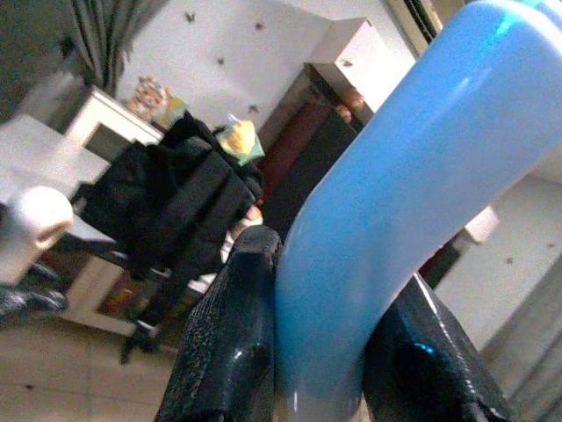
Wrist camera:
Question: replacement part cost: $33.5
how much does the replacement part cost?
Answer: $33.5

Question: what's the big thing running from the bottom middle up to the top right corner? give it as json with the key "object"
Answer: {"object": "smooth curved blue handle"}

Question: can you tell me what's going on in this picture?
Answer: a black gripper is holding up something in a tilted view of a room with furniture, a light wall and a tiled floor.

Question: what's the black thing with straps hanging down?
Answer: a backpack or bag

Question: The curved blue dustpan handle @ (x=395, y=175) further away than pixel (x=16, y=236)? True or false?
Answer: false

